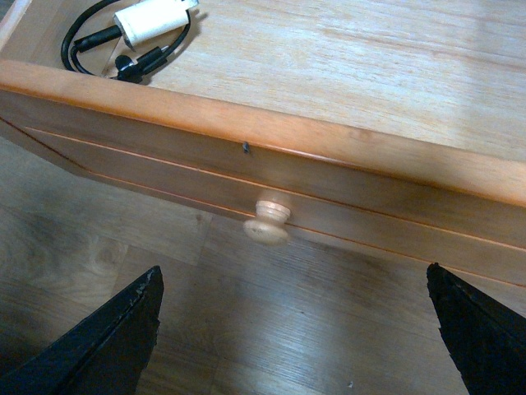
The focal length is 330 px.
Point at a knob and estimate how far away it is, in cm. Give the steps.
Location: (267, 223)
Edges: (264, 243), (268, 202)
Apparent size = sqrt((268 - 264)^2 + (243 - 202)^2) = 41 px
Real size ≈ 2.1 cm
Depth = focal length * real size / apparent size = 330 * 2.1 / 41 = 16.9 cm
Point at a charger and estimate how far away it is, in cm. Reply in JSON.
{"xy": [155, 21], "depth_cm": 22.9}
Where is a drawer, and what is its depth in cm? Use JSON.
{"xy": [344, 144], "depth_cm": 9.9}
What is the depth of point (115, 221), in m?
0.55
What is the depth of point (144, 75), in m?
0.24
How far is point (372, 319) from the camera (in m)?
0.45
